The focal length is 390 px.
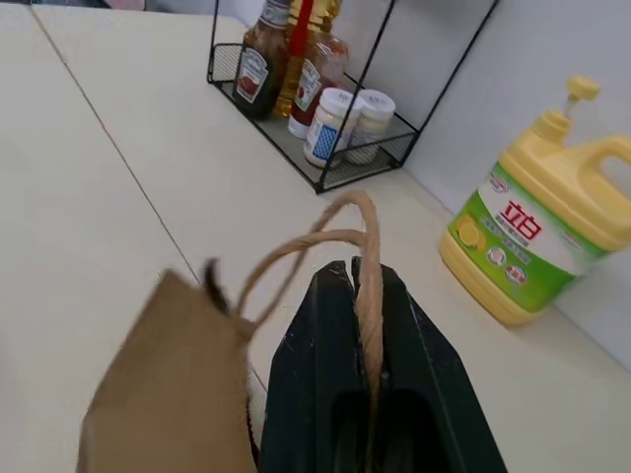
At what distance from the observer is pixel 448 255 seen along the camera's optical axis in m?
0.506

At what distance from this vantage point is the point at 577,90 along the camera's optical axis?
0.385 meters

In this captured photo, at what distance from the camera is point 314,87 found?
0.558 metres

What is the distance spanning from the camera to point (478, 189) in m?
0.466

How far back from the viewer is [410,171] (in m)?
0.644

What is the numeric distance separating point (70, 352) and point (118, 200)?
0.178 metres

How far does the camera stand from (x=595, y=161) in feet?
1.267

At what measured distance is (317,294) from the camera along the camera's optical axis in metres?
0.076

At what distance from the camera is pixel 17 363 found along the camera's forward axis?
0.916 ft

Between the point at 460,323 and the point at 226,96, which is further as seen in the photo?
the point at 226,96

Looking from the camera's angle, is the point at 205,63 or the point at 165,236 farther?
the point at 205,63

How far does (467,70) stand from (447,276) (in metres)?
0.284

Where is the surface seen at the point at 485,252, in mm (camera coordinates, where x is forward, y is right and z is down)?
(460, 206, 21)

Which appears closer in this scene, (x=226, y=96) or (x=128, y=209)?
(x=128, y=209)

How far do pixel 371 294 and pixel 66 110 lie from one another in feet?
1.816

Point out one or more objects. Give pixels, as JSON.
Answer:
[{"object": "handle cord", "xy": [370, 297]}]

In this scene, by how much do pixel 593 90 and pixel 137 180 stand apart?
491 millimetres

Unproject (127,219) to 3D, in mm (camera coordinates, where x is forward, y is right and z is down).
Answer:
(402, -191, -17)
